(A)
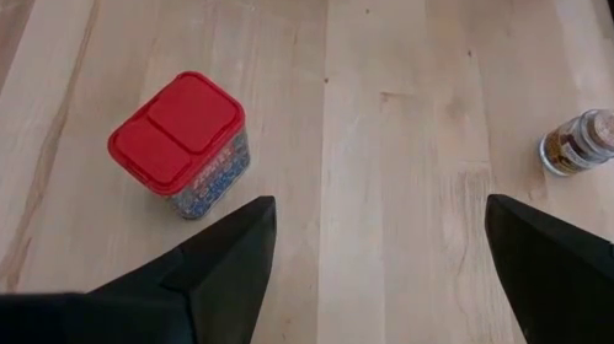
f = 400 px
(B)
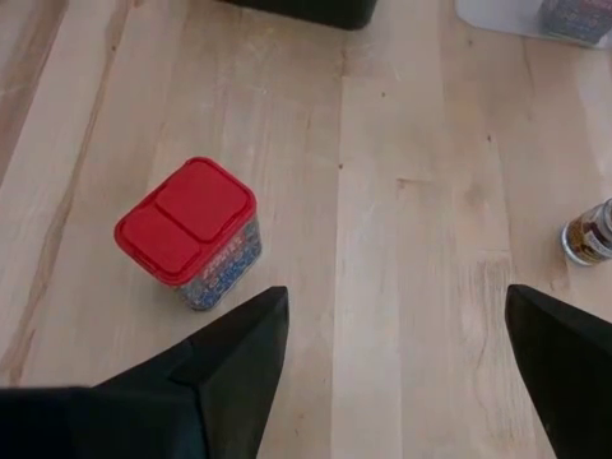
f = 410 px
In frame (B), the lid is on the left.
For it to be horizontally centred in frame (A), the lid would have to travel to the right.
